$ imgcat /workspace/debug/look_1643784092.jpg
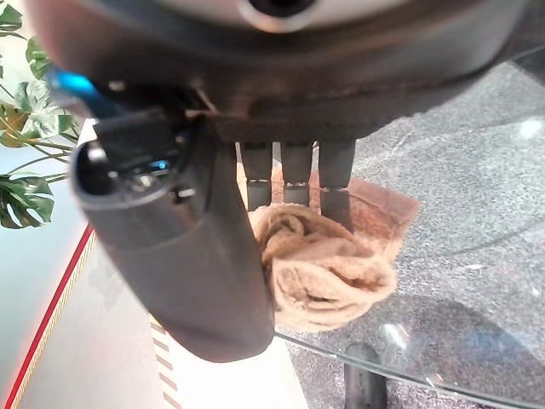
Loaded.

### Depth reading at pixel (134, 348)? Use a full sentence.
As far as I can tell, pixel (134, 348) is 97.0 cm from the camera.

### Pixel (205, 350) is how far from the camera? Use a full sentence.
The distance from the camera to pixel (205, 350) is 8.3 cm.

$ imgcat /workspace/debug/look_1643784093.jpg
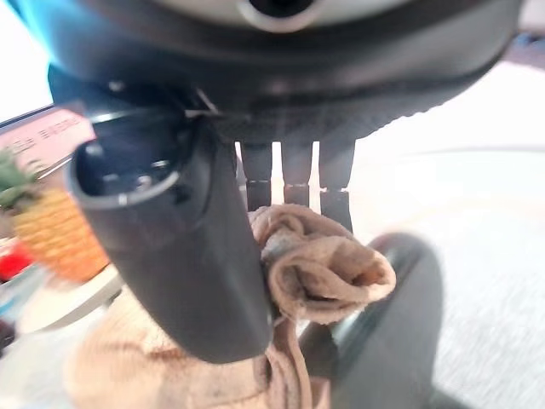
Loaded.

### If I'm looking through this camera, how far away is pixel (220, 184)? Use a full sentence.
From where the picture was taken, pixel (220, 184) is about 6.1 cm away.

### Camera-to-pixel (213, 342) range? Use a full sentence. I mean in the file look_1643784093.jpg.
The estimated depth of pixel (213, 342) from the camera is 7.9 cm.

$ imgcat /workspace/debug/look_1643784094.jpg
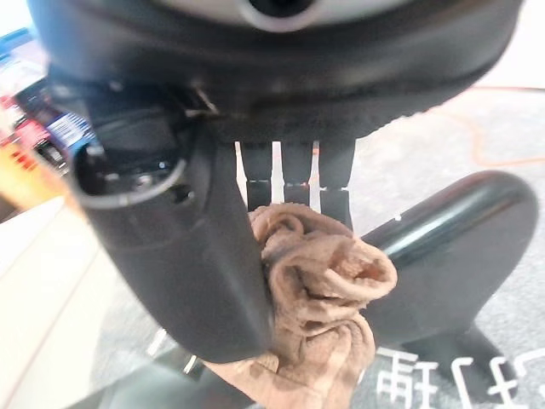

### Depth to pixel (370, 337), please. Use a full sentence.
From where the picture was taken, pixel (370, 337) is about 11.0 cm away.

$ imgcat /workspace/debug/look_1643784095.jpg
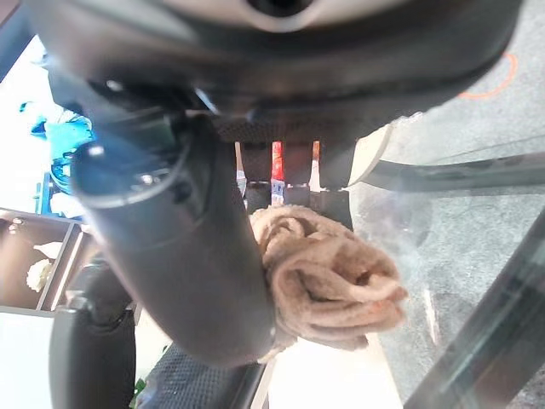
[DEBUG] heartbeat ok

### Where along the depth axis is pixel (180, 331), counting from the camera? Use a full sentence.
The z-distance from the camera to pixel (180, 331) is 7.9 cm.

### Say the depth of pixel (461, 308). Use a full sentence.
Pixel (461, 308) has a depth from the camera of 56.8 cm.

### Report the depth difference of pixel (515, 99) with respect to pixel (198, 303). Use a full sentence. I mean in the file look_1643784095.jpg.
The additional distance from the camera to pixel (515, 99), beyond pixel (198, 303), is 48.5 cm.

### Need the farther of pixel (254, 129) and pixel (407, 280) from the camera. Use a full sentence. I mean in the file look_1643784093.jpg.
Seen from the camera, of pixel (254, 129) and pixel (407, 280) the further one is pixel (407, 280).

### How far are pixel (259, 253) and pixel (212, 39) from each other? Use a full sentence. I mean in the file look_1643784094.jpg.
A straight line from pixel (259, 253) to pixel (212, 39) would be 5.8 cm long.

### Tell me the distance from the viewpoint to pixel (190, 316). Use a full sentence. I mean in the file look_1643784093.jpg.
The estimated depth of pixel (190, 316) from the camera is 7.2 cm.

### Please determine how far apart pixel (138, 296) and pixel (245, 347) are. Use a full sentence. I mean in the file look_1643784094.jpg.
The distance of pixel (138, 296) from pixel (245, 347) is about 3.7 cm.

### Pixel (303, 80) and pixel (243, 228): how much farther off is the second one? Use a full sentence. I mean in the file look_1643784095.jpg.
The depth of pixel (243, 228) exceeds that of pixel (303, 80) by 2.7 cm.

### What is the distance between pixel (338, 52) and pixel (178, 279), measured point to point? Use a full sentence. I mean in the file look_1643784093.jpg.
In the real scene, pixel (338, 52) and pixel (178, 279) are separated by 5.9 cm, point to point.

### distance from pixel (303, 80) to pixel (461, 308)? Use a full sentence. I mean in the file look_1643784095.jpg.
The distance of pixel (303, 80) from pixel (461, 308) is about 70.4 cm.

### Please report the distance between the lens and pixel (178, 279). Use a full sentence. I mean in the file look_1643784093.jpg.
The estimated depth of pixel (178, 279) from the camera is 6.3 cm.

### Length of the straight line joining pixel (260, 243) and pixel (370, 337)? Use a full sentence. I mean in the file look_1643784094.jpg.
The distance from pixel (260, 243) to pixel (370, 337) is 6.5 cm.

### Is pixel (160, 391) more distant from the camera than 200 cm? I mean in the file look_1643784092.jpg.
Nope

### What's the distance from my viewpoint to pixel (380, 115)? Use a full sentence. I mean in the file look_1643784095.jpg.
The camera sees pixel (380, 115) at a depth of 5.7 cm.

